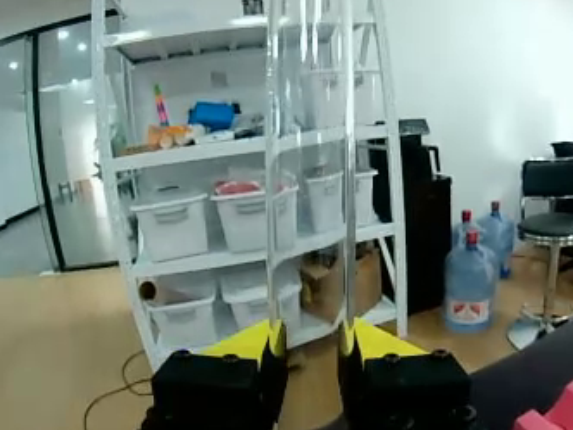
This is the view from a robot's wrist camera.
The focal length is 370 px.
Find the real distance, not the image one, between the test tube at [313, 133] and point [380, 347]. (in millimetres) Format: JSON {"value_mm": 60}
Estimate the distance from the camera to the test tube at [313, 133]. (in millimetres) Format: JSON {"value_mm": 95}
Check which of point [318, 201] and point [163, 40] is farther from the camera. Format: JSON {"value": "point [163, 40]"}
